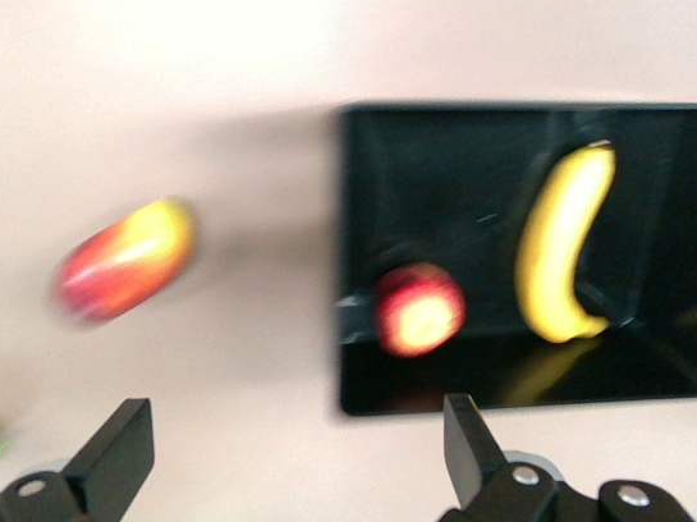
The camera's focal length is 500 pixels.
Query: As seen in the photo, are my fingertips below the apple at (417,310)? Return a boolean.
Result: true
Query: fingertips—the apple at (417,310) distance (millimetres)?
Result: about 263 millimetres
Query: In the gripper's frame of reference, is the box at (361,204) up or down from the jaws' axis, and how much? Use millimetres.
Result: 53 millimetres up
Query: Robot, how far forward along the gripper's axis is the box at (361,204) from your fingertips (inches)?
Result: about 10.6 inches
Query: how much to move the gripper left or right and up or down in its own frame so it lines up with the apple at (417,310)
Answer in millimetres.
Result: 81 millimetres right; 35 millimetres down
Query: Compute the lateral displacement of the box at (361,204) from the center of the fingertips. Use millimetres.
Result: 34 millimetres right
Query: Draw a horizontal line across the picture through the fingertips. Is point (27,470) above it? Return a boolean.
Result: false
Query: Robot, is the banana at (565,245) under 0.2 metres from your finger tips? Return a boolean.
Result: false
